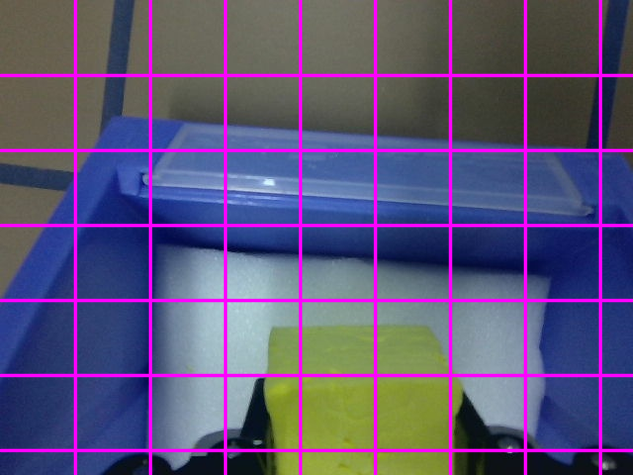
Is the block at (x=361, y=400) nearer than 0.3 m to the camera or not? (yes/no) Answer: Yes.
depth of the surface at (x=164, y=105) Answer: 0.232 m.
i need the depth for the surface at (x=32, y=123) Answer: 0.234 m.
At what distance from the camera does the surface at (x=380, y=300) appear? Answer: 0.207 m.
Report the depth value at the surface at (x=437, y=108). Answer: 0.229 m.
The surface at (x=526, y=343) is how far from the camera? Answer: 0.206 m.
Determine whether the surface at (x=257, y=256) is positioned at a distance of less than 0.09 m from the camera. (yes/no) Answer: No.
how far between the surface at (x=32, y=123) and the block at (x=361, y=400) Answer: 0.218 m.
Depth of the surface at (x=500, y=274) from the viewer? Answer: 0.205 m.
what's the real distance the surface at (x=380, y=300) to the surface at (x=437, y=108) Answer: 0.101 m.
